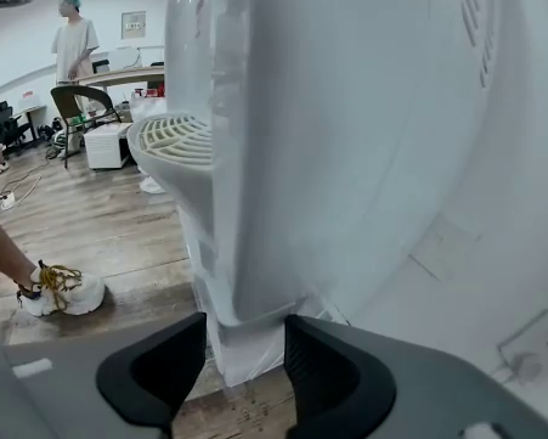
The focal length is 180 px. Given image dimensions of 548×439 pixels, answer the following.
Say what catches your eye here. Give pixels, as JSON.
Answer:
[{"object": "water dispenser", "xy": [365, 106]}]

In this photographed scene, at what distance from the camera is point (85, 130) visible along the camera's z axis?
86.2 cm

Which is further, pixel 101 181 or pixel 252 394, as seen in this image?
pixel 101 181

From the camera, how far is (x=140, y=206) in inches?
28.13

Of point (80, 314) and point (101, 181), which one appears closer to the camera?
point (80, 314)

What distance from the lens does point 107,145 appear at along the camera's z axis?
850 mm

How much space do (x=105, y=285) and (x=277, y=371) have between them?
0.542m

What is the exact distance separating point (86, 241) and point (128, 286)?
0.322 metres

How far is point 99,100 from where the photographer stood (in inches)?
31.65

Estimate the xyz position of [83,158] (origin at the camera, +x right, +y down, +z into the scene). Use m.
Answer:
(-1.674, -0.584, 1.079)

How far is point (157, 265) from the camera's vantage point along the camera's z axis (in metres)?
0.498

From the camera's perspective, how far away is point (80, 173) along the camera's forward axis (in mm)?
877

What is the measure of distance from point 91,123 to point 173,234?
52.71 inches

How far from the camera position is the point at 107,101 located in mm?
867

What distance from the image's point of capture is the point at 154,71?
1198mm

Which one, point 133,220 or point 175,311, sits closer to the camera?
point 175,311

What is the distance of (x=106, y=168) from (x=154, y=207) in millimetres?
740

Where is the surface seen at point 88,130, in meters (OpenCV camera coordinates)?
(-1.403, -0.729, 0.913)
